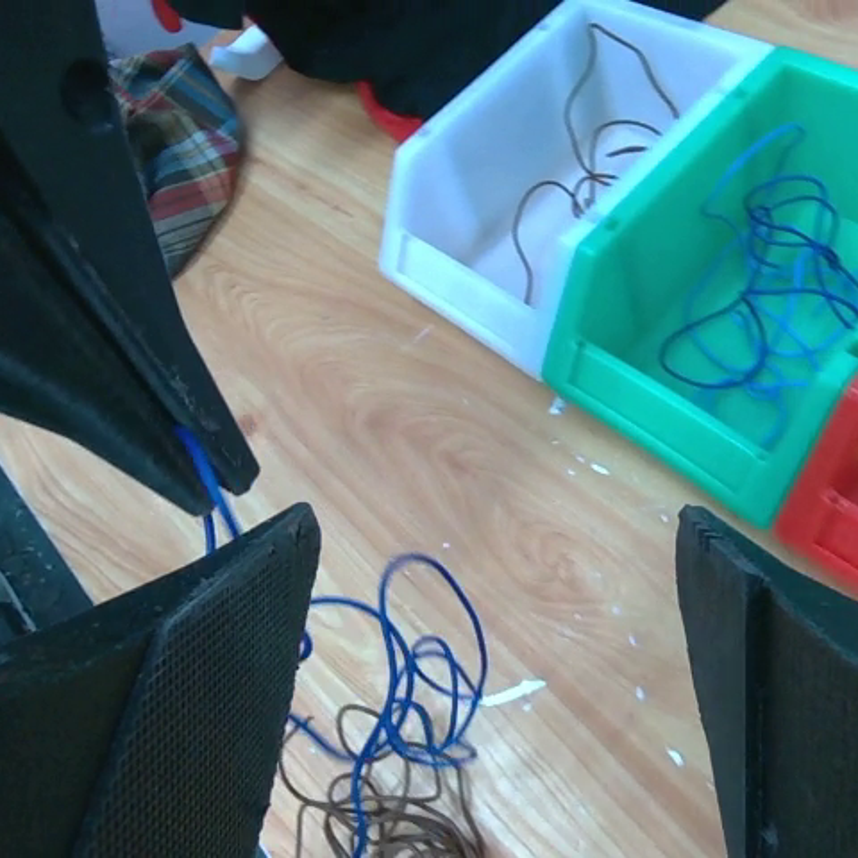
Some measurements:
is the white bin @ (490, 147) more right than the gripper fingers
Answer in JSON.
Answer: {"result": false}
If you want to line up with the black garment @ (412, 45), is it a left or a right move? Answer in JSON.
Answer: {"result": "left"}
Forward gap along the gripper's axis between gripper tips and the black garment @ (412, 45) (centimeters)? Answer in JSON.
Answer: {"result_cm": 43}
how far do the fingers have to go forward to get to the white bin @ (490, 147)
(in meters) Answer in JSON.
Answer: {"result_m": 0.29}
